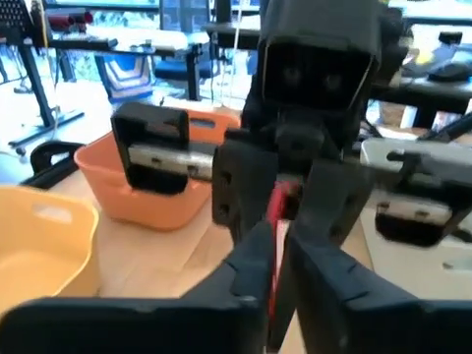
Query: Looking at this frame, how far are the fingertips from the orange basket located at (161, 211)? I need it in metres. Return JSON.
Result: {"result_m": 0.260}
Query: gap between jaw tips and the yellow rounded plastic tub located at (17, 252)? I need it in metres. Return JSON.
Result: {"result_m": 0.331}
